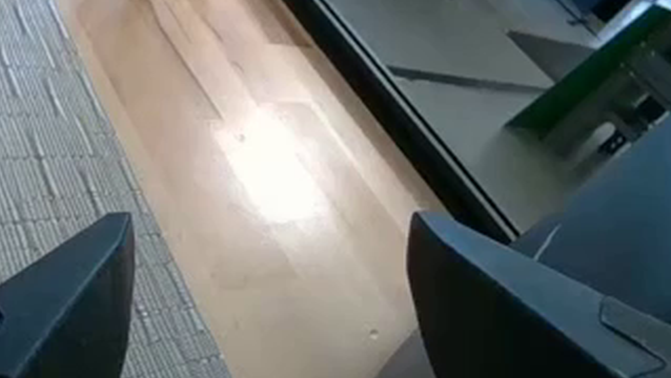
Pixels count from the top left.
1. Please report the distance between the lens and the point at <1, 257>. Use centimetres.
The camera is 21.3 centimetres from the point at <1, 257>.
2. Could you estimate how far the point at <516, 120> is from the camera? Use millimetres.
About 2654 millimetres from the camera.
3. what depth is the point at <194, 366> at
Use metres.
0.233 metres from the camera.
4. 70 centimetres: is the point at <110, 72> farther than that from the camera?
Nope.
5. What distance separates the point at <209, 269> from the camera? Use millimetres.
268 millimetres or so.
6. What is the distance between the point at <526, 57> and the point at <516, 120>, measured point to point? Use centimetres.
About 85.1 centimetres.
